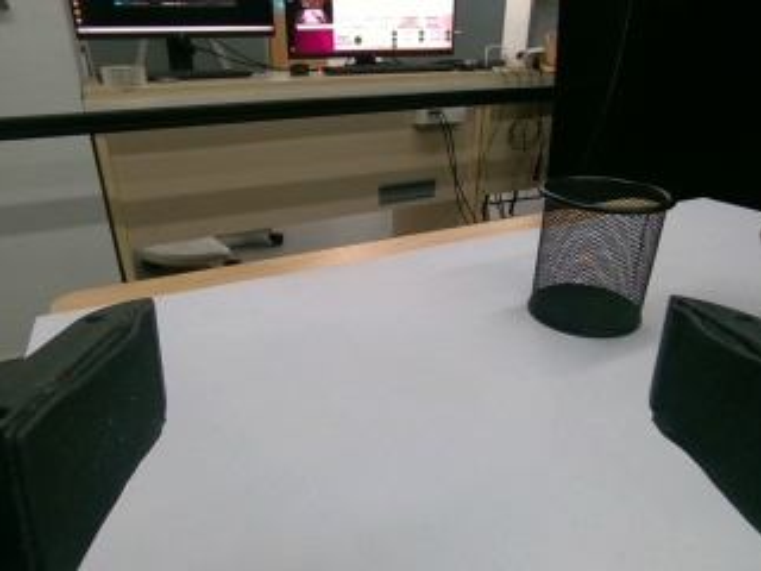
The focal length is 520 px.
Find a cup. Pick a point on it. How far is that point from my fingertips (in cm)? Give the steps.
Where the fingertips would meet: at (394, 319), depth ≈ 11.4 cm
Cup: at (602, 212), depth ≈ 33.5 cm
Ahead = object depth − fingertip depth = 33.5 − 11.4 = 22.1 cm
Right of the fingertips ≈ 15.5 cm
Down from the fingertips ≈ -5.5 cm
Distance = √(ahead² + right² + down²) = √(22.1² + 15.5² + (-5.5)²) = 27.5 cm
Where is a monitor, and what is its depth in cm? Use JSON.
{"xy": [362, 29], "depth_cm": 176.9}
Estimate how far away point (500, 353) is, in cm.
36.0
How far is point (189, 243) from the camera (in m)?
2.042
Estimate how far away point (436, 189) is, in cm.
176.4
